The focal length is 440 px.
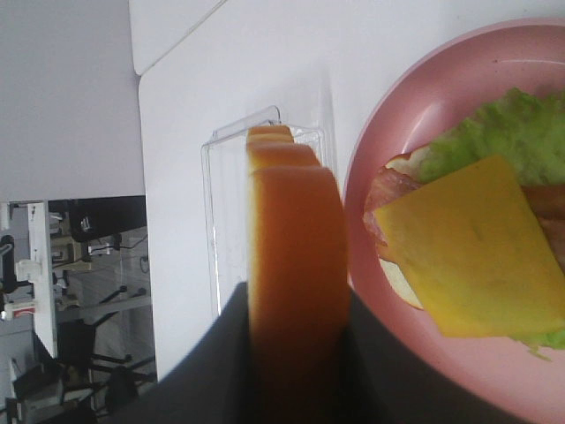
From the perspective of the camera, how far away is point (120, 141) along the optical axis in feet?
2.357

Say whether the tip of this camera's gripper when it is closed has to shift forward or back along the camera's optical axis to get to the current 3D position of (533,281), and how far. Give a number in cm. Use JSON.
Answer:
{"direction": "forward", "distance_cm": 7.8}

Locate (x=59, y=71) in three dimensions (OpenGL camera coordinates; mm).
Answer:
(-334, 187, -669)

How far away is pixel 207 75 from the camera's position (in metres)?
0.528

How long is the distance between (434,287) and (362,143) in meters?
0.098

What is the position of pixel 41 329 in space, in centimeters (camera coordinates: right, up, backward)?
(-115.7, -64.2, -213.7)

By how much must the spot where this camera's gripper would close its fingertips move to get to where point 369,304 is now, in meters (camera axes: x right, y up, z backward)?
(0.056, -0.039, -0.167)

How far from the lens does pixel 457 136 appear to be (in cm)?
23.1

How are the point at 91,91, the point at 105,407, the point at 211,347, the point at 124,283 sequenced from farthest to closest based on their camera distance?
the point at 124,283 > the point at 105,407 > the point at 91,91 > the point at 211,347

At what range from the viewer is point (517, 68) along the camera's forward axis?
22.2cm

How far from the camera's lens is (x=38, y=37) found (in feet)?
2.144

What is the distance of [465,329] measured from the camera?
231 mm

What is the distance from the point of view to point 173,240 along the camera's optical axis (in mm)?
647

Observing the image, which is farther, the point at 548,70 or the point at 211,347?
the point at 548,70

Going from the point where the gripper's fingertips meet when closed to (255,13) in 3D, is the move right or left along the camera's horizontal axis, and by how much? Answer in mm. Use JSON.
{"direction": "left", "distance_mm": 26}

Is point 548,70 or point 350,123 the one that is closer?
point 548,70

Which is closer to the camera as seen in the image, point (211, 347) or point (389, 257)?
point (211, 347)

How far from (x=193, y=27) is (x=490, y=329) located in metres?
0.484

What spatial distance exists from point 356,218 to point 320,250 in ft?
0.706

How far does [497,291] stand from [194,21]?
0.477m

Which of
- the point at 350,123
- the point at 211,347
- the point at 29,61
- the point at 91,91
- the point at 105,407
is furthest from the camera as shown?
the point at 105,407

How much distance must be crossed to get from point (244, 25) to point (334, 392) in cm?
42.9

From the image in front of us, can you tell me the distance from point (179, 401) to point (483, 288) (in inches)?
7.51

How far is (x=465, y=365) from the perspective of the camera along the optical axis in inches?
10.00

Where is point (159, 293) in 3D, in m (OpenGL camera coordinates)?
(-0.196, -0.156, -0.706)

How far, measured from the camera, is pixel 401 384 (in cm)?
7.0

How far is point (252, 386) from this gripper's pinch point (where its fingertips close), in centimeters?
3.7
